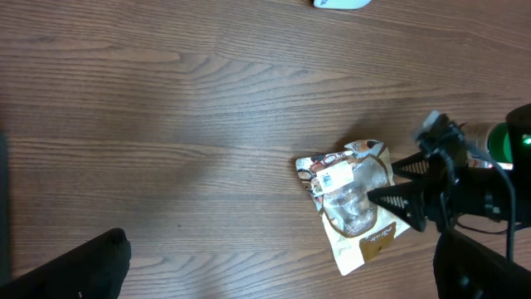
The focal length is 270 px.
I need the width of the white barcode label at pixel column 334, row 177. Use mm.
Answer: It's about 35 millimeters across.
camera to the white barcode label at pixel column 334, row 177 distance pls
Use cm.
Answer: 39.8 centimeters or so.
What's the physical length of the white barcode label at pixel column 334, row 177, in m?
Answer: close to 0.052 meters
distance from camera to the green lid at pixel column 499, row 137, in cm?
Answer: I'd estimate 41.9 centimeters.
